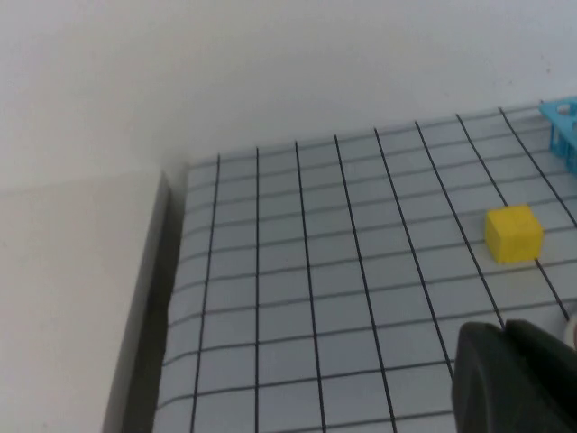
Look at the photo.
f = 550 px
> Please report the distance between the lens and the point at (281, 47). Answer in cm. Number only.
65
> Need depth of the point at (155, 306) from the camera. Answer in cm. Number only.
65
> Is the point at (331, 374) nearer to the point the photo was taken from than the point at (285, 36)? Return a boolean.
true
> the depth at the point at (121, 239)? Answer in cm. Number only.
67
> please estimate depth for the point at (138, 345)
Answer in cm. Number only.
59
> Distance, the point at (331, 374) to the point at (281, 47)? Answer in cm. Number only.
39
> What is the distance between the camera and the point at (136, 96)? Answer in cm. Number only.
70
